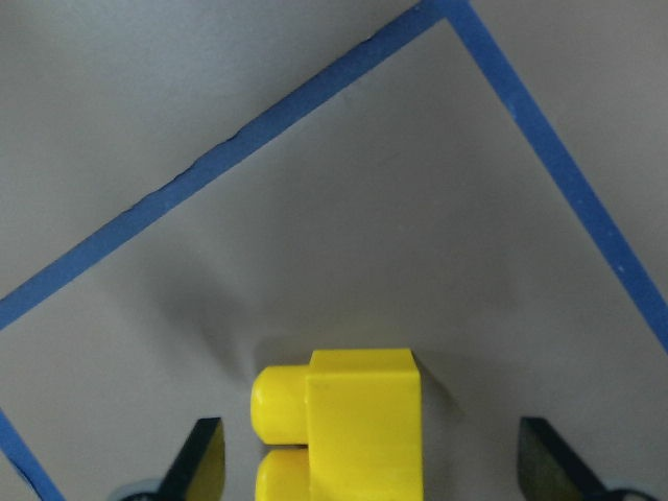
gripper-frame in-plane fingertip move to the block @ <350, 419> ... 0.8 cm to the left; 0.3 cm up
